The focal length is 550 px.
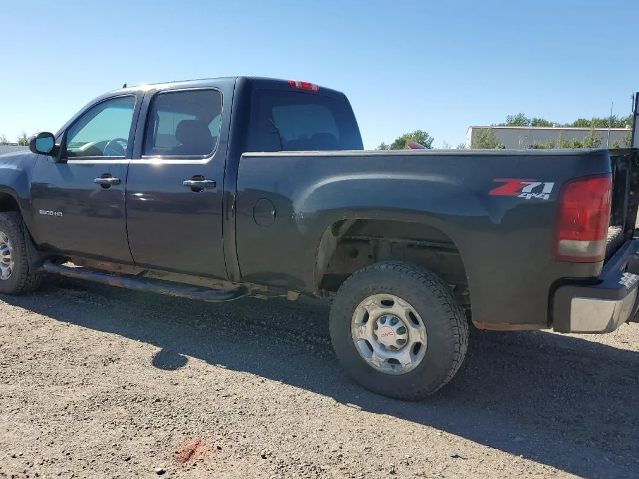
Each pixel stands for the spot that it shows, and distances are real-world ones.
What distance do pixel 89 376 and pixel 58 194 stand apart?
2017mm

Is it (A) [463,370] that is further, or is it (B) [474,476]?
(A) [463,370]

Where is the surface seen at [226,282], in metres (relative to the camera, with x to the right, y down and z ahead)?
(-0.72, 0.33, 4.23)

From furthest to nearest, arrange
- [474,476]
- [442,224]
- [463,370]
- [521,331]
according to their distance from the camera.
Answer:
1. [521,331]
2. [463,370]
3. [442,224]
4. [474,476]

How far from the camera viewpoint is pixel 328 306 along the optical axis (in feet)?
17.9

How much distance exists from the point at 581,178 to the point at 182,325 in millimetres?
3352

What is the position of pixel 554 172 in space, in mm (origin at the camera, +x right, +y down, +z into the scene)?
(1224, -348, 2935)

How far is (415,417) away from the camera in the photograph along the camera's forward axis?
3.31 meters

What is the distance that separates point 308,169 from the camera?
11.9ft

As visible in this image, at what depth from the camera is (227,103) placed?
4.18m

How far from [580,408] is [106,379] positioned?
3031mm

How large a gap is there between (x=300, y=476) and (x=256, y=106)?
2696mm

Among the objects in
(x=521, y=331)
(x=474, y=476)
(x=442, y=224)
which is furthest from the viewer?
(x=521, y=331)

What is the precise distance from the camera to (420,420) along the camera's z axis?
3279 millimetres

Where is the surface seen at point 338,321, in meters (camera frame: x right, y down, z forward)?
(0.12, 0.54, 3.64)

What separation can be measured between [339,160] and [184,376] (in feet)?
5.88

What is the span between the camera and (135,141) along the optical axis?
4605mm

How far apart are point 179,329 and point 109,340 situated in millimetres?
579

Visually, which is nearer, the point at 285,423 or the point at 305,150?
the point at 285,423

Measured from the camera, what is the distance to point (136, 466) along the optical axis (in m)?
2.69

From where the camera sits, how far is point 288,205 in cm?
372

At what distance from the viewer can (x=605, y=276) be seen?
10.4 ft

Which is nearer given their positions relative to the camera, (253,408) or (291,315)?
(253,408)
